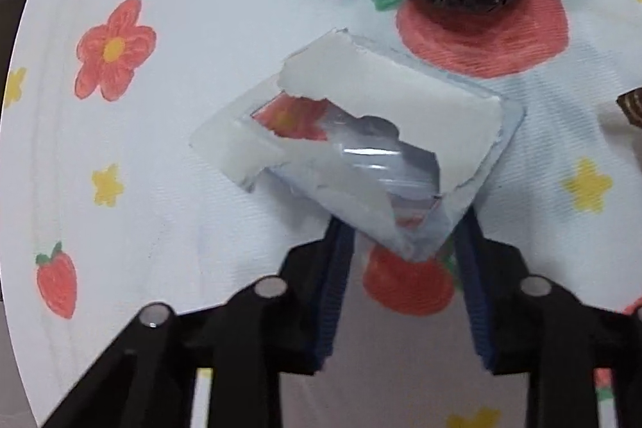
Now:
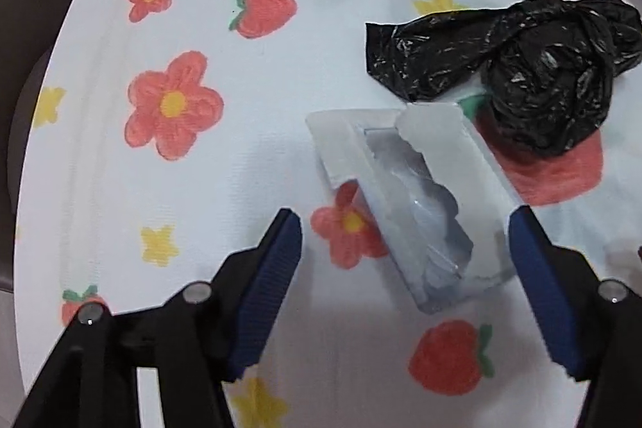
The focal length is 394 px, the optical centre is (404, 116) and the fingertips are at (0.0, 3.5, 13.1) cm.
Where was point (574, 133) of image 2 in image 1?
out of view
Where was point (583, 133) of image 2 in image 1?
out of view
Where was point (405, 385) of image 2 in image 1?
[363, 306]
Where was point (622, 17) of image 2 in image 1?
out of view
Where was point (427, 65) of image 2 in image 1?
out of view
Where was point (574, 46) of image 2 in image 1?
out of view
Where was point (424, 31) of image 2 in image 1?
out of view
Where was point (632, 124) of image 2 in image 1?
out of view
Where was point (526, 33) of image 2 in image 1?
out of view
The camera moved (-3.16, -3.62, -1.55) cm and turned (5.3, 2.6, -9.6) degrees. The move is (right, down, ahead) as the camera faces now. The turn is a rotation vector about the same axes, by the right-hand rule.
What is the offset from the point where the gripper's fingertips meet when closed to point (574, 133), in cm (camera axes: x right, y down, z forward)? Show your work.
Match in image 1: out of view, so can't triangulate
Estimated depth ~ 14.5 cm
Right of the camera ~ 6.7 cm
Down from the camera ~ 0.7 cm
From the fingertips = (right, down, depth) - fingertips = (6.7, 0.7, 14.5) - (0.0, 3.5, 13.1) = (6.7, -2.8, 1.4) cm
Between the fingers? no
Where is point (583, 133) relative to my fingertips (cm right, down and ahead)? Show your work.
Match in image 1: out of view, so can't triangulate
Estimated depth ~ 14.7 cm
Right of the camera ~ 7.2 cm
Down from the camera ~ 0.7 cm
From the fingertips = (right, down, depth) - fingertips = (7.2, 0.7, 14.7) - (0.0, 3.5, 13.1) = (7.2, -2.8, 1.6) cm
Between the fingers? no
